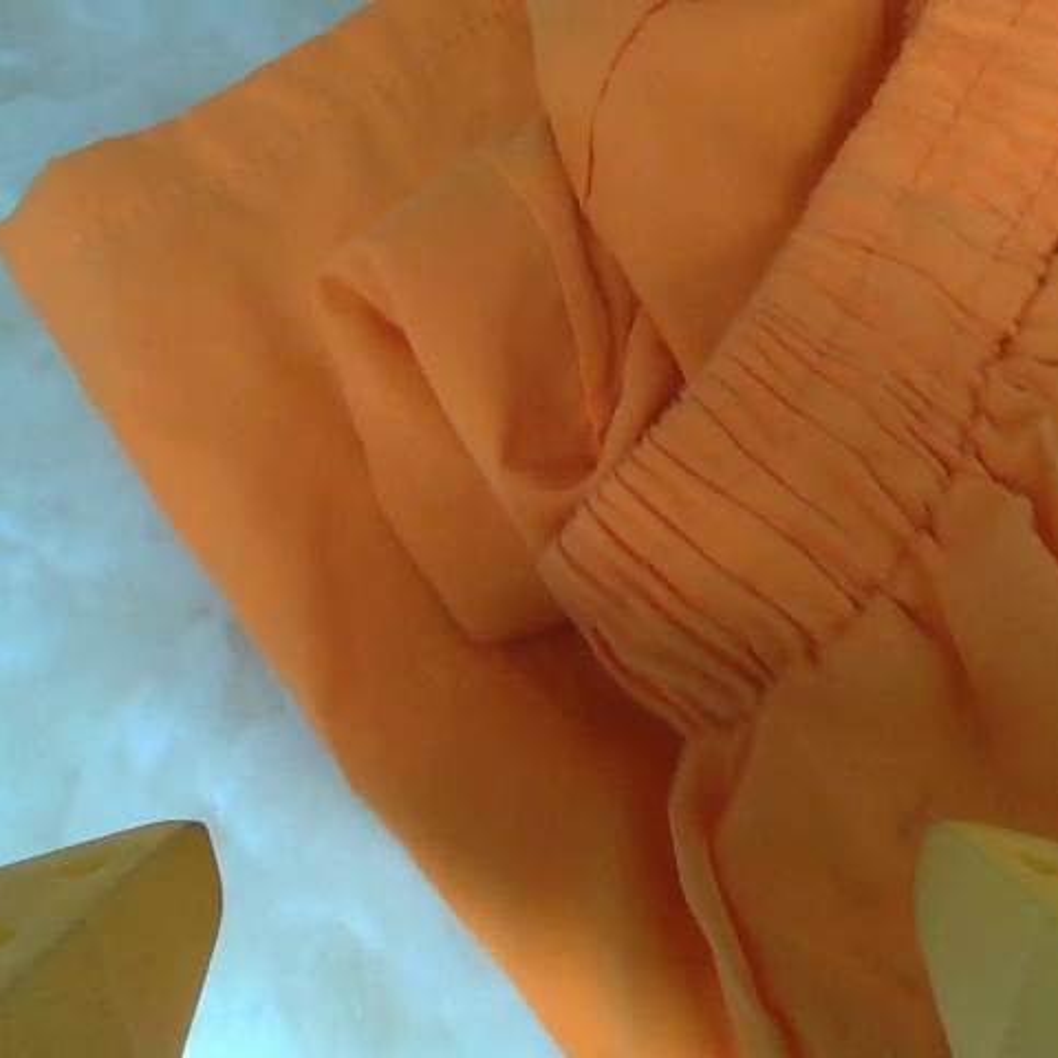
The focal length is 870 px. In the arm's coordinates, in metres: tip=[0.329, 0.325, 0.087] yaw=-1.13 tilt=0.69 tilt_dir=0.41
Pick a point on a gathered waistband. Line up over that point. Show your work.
Gathered waistband: at (827, 508)
Spot straight below the gripper: (558, 824)
Offset right in the image ≈ 0.041 m
Offset up in the image ≈ 0.048 m
Image right, in the arm's axes = (cos(yaw), sin(yaw)) = (cos(-1.13), sin(-1.13)) = (0.427, -0.904)
Image up, in the arm's axes = (-sin(yaw), cos(yaw)) = (0.904, 0.427)
Move = offset right * image right + offset up * image up = 0.041 * (0.427, -0.904) + 0.048 * (0.904, 0.427) = (0.061, -0.017) m
Target = tip + move = (0.329, 0.325) + (0.061, -0.017) = (0.390, 0.308) m
Length of the move = sqrt(0.061^2 + (-0.017)^2) = 0.063 m
Lined up before moving (within 0.02 m)? 0.063 >= 0.02, so no
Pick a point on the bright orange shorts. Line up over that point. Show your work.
Bright orange shorts: at (497, 309)
Spot straight below the gripper: (558, 824)
Offset right in the image ≈ -0.010 m
Offset up in the image ≈ 0.087 m
Image right, in the arm's axes = (cos(yaw), sin(yaw)) = (cos(-1.13), sin(-1.13)) = (0.427, -0.904)
Image up, in the arm's axes = (-sin(yaw), cos(yaw)) = (0.904, 0.427)
Move = offset right * image right + offset up * image up = -0.010 * (0.427, -0.904) + 0.087 * (0.904, 0.427) = (0.074, 0.046) m
Target = tip + move = (0.329, 0.325) + (0.074, 0.046) = (0.403, 0.371) m
Length of the move = sqrt(0.074^2 + 0.046^2) = 0.087 m
Lined up before moving (within 0.02 m)? 0.087 >= 0.02, so no
